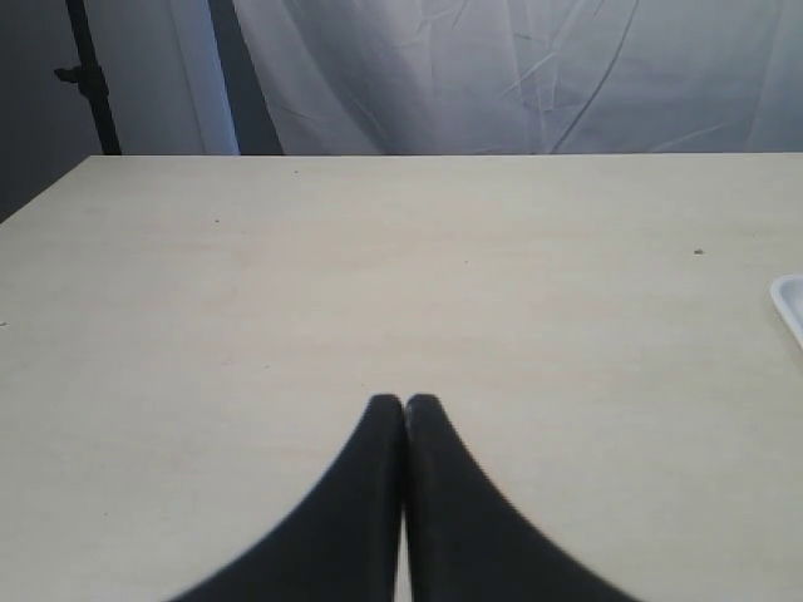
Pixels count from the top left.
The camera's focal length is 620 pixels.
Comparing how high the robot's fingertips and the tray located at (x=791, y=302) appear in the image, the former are lower.
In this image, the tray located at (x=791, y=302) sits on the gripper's right.
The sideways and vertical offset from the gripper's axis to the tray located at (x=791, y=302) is 26.0 cm to the right and 9.3 cm down.
